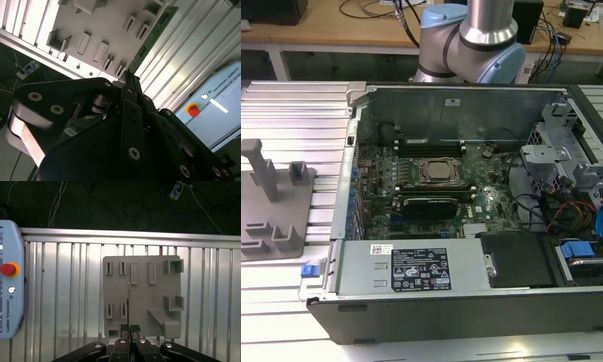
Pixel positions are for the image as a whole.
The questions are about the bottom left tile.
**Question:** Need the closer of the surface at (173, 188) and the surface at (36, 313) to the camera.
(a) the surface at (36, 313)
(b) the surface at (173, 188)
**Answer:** a

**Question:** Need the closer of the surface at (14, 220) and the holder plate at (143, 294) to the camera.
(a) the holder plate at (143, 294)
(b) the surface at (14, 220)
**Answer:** a

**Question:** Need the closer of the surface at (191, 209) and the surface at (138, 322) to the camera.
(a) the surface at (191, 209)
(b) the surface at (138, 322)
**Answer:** b

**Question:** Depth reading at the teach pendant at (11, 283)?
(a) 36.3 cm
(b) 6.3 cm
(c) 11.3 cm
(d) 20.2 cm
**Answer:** a

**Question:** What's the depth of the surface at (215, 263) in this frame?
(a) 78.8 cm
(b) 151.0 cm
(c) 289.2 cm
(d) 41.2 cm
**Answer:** d

